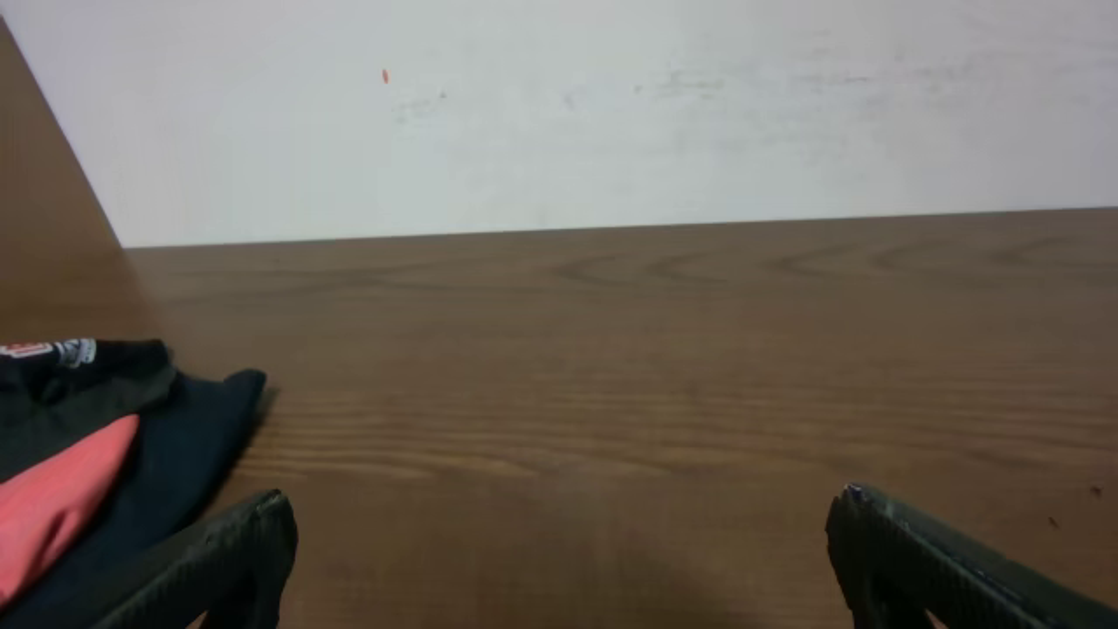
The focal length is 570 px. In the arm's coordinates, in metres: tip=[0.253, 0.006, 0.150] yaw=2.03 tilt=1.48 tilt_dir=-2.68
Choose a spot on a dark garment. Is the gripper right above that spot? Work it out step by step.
Dark garment: at (196, 430)
Going straight down, the gripper lands: below the image
Gap right in the image: about -0.222 m
Gap up in the image: about 0.183 m
Image right, in the arm's axes = (cos(yaw), sin(yaw)) = (cos(2.03), sin(2.03)) = (-0.443, 0.896)
Image up, in the arm's axes = (-sin(yaw), cos(yaw)) = (-0.896, -0.443)
Move = gap right * image right + gap up * image up = -0.222 * (-0.443, 0.896) + 0.183 * (-0.896, -0.443) = (-0.066, -0.280) m
New position = tip + move = (0.253, 0.006) + (-0.066, -0.280) = (0.187, -0.274) m
Distance to move = sqrt((-0.066)^2 + (-0.280)^2) = 0.288 m
Lined up (within 0.02 m)? 0.288 >= 0.02, so no
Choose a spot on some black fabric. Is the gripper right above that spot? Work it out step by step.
Black fabric: at (79, 383)
Going straight down, the gripper lands: below the image
Gap right in the image: about -0.335 m
Gap up in the image: about 0.237 m
Image right, in the arm's axes = (cos(yaw), sin(yaw)) = (cos(2.03), sin(2.03)) = (-0.443, 0.896)
Image up, in the arm's axes = (-sin(yaw), cos(yaw)) = (-0.896, -0.443)
Move = gap right * image right + gap up * image up = -0.335 * (-0.443, 0.896) + 0.237 * (-0.896, -0.443) = (-0.064, -0.405) m
New position = tip + move = (0.253, 0.006) + (-0.064, -0.405) = (0.189, -0.399) m
Distance to move = sqrt((-0.064)^2 + (-0.405)^2) = 0.410 m
Lined up (within 0.02 m)? 0.410 >= 0.02, so no
